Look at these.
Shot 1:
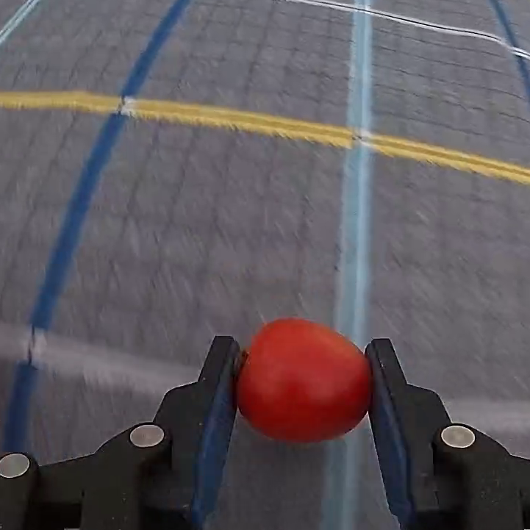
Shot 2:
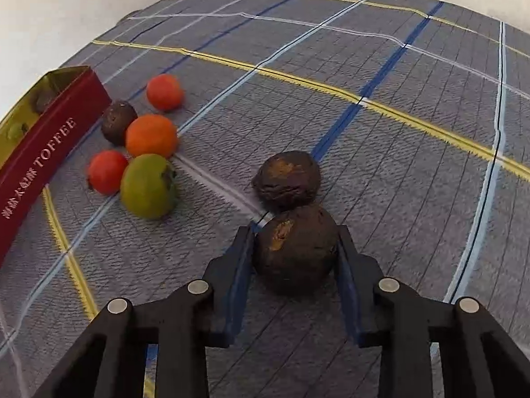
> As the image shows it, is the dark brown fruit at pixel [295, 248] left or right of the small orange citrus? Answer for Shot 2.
right
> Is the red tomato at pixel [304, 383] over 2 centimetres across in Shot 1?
yes
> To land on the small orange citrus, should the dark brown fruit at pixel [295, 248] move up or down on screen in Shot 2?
up
